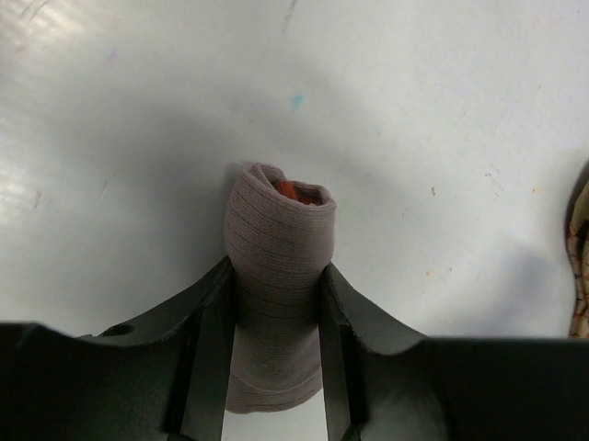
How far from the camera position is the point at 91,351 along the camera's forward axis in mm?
43

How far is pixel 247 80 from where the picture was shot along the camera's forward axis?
0.453 ft

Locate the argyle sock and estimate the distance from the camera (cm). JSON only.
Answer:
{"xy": [580, 248], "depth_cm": 30.8}

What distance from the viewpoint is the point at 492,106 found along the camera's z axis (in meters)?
0.209

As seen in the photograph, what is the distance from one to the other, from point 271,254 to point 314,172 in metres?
0.057

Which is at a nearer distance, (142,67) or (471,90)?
(142,67)

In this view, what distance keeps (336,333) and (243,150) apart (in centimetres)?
9.0

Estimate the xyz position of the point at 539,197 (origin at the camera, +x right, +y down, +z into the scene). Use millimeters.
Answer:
(185, -19, 267)

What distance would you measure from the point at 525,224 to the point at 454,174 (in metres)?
0.104

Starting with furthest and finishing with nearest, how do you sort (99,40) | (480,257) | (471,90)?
(480,257) → (471,90) → (99,40)

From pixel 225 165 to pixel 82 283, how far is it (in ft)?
0.229

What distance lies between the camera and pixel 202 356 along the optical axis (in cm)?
8.6

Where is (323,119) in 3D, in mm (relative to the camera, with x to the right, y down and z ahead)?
(13, -46, 159)

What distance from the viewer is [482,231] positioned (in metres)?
0.246

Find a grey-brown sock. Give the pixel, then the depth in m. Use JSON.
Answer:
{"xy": [281, 220], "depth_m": 0.121}

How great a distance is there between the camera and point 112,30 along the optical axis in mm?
113

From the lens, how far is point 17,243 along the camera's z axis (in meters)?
0.120

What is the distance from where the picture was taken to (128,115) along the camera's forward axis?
4.85 inches
